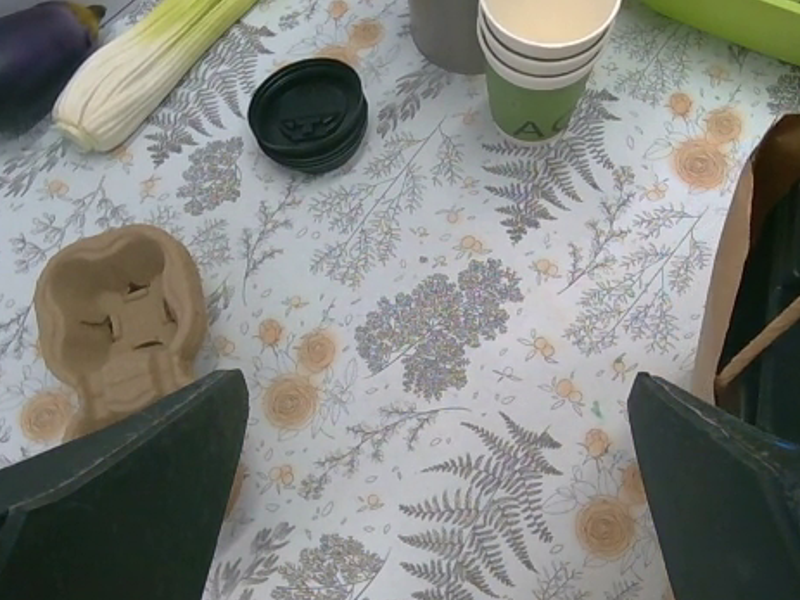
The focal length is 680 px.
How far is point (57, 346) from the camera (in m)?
0.45
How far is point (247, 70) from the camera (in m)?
0.58
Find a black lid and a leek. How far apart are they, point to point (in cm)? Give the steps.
Black lid: pixel (306, 114), depth ~ 53.3 cm
Leek: pixel (125, 80), depth ~ 53.8 cm
Gap across the image ~ 15.0 cm
Depth gap = 53.8 - 53.3 = 0.5 cm
Total distance = sqrt(gap across the image**2 + depth gap**2) = sqrt(15.0**2 + 0.5**2) = 15.0 cm
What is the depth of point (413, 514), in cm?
46.7
